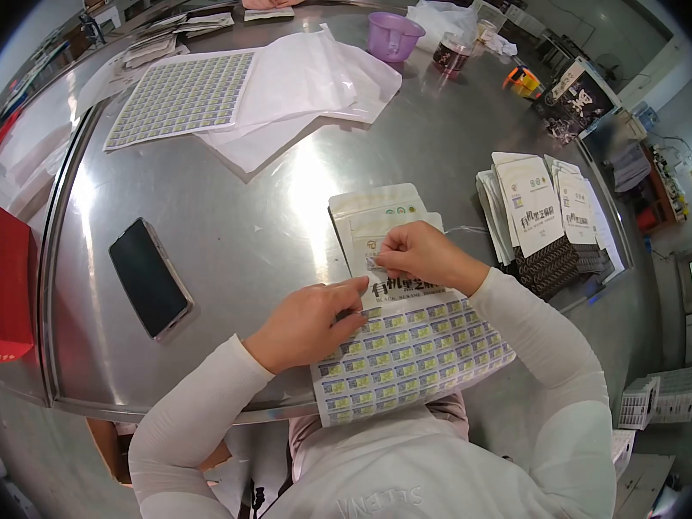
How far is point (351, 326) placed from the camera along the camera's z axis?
268 mm

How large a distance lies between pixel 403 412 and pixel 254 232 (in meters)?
0.369

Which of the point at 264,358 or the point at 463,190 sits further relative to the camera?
the point at 463,190

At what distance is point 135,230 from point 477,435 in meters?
1.540

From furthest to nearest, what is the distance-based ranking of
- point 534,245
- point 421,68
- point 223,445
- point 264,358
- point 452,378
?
point 223,445 → point 421,68 → point 534,245 → point 452,378 → point 264,358

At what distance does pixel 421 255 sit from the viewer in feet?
0.913

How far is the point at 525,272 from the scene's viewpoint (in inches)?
13.92

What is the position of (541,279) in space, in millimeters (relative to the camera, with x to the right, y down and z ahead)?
(321, 30, 351)

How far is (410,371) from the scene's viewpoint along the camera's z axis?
28.5cm

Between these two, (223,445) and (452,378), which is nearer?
(452,378)

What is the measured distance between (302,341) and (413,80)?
23.89 inches

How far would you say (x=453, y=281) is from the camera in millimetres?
255

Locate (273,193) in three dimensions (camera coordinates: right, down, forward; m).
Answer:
(-0.100, -0.092, 0.353)

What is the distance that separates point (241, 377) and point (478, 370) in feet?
0.968

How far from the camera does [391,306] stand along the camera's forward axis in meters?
0.311

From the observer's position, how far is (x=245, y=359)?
21.0 cm

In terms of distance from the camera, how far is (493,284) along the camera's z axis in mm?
236

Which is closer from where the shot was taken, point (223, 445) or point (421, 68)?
point (421, 68)

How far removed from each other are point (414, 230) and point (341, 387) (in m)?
0.193

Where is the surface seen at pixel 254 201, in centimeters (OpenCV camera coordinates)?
(-12.5, -8.0, 34.5)

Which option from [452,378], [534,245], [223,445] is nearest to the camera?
[452,378]

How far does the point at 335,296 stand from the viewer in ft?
0.841

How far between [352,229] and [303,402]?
8.68 inches
